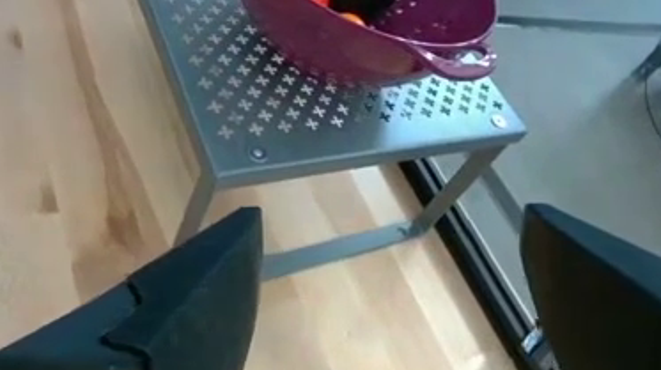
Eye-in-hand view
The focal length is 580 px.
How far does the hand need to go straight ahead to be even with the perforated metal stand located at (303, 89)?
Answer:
20.8 cm
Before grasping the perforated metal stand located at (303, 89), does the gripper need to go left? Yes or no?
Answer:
Yes
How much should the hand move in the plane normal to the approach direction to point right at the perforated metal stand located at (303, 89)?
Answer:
3.8 cm left / 2.9 cm down
